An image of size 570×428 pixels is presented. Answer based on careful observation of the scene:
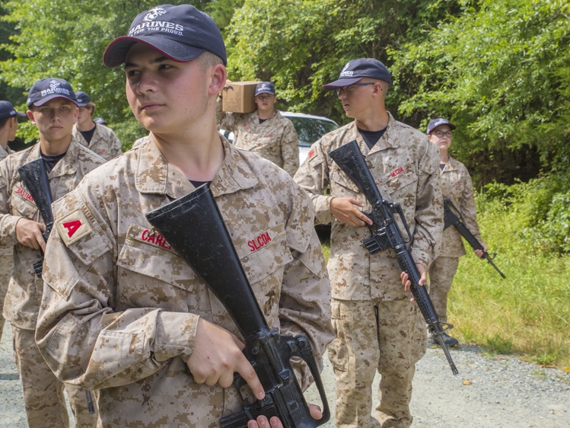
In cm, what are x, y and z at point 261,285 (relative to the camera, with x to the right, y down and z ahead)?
(-7, 22, 193)

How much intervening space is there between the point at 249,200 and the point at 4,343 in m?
5.58

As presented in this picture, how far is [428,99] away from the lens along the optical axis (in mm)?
11686

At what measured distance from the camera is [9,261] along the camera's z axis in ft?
16.7

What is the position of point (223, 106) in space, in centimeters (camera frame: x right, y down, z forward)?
(-80, -140, 822)

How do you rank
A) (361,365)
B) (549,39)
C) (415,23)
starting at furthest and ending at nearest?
1. (415,23)
2. (549,39)
3. (361,365)

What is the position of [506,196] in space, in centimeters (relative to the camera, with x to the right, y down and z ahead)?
(413, -33, 1190)

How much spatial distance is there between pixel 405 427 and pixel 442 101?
8138 mm

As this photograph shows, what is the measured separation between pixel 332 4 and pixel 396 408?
1177 centimetres

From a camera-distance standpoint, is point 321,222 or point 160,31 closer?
point 160,31

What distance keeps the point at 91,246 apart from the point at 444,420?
3658 millimetres

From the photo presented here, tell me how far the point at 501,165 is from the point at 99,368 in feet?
38.1

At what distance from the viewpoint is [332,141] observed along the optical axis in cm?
425

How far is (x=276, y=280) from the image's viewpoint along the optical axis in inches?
78.5

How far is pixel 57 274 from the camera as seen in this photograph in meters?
1.75

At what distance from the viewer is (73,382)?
170cm

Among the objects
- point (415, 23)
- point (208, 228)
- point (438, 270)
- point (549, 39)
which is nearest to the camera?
point (208, 228)

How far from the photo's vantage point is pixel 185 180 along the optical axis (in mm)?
1879

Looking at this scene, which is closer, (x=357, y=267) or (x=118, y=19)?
(x=357, y=267)

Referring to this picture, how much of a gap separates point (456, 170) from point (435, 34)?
227 inches

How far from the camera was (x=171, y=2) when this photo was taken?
18.8 m

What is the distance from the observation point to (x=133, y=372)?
1.67 m

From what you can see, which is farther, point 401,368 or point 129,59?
point 401,368
